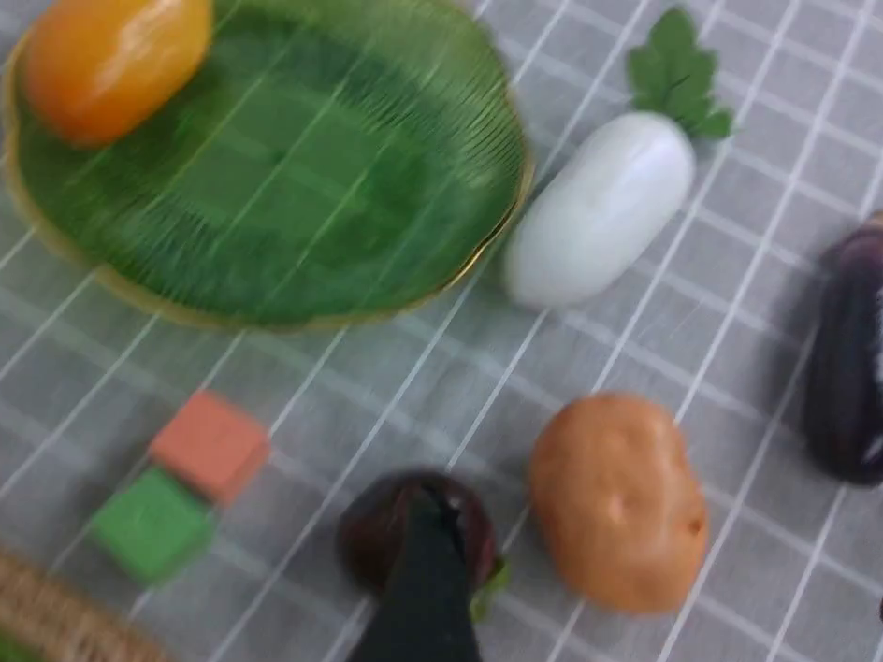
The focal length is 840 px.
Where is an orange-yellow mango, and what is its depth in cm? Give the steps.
Position in the image: (113, 60)
Opposite edges: (21, 74), (193, 74)
Size in the image = 193 - 21 = 172 px
Actual size ≈ 8.3 cm
Distance from the camera = focal length × actual size / size in the image = 840 × 8.3 / 172 = 40.5 cm
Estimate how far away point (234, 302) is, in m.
0.416
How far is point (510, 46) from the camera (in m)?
0.505
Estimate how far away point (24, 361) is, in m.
0.402
